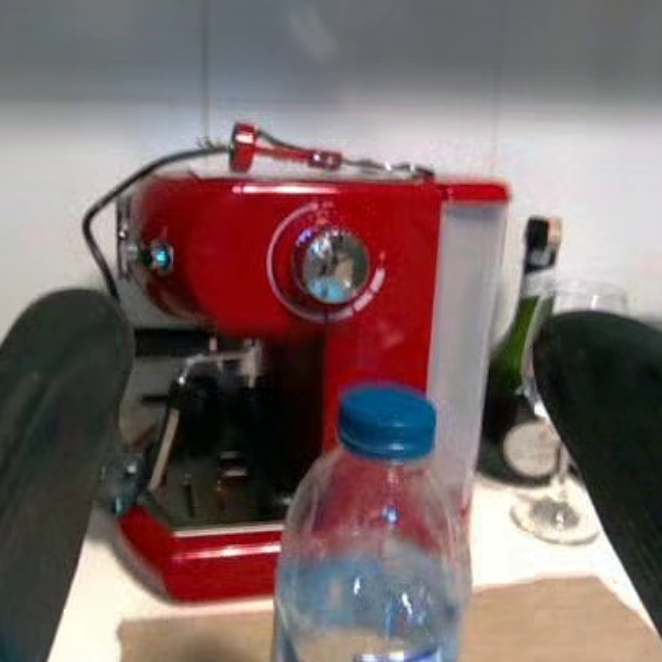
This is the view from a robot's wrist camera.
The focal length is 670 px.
Were the blue cap at <388, 420> and the dark bottle at <518, 442> swapped, would the camera then see the blue cap at <388, 420> to the left or right of the dark bottle at <518, 442>?
Right
If the image is given a quarter turn clockwise, would the blue cap at <388, 420> end up above or below the dark bottle at <518, 442>?
Above
A helper must lay a rope straight from the camera to one object. Which requires the shortest rope, the blue cap at <388, 420> or the dark bottle at <518, 442>?
The blue cap
